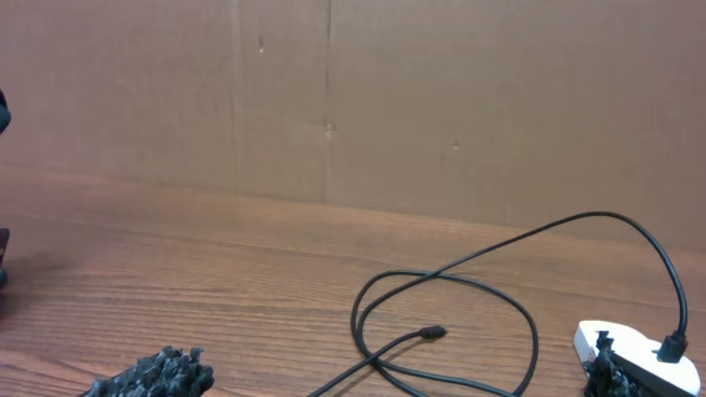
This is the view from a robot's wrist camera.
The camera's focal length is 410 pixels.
finger-to-small connector at (x=675, y=343) gap = 28 cm
